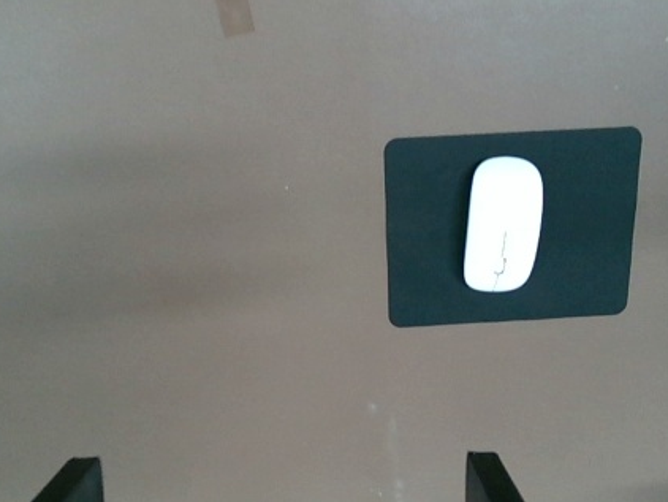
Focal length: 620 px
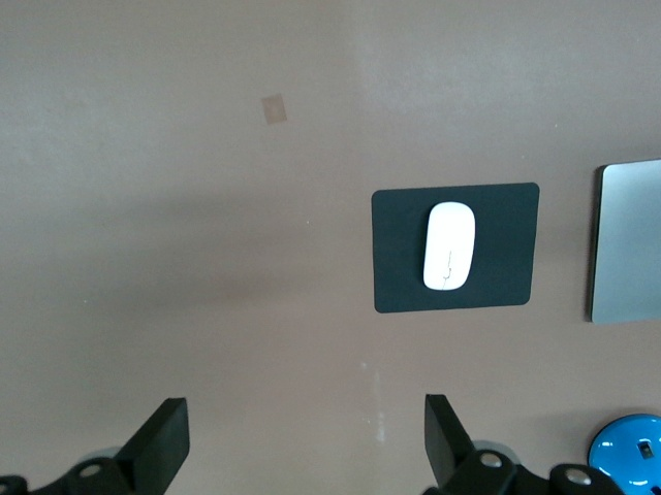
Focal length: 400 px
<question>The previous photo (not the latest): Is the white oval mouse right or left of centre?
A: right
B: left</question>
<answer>A: right</answer>
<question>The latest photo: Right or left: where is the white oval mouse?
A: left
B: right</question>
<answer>B: right</answer>
